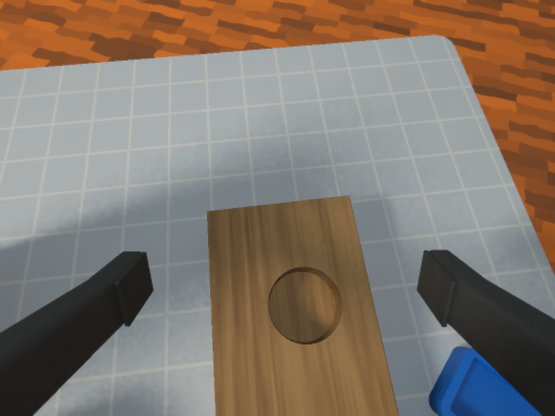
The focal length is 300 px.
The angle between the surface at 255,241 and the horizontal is 0 deg.
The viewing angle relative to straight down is 20 deg.
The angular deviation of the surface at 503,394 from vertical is 90 deg.
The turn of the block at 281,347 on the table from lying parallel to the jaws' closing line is 83 deg.
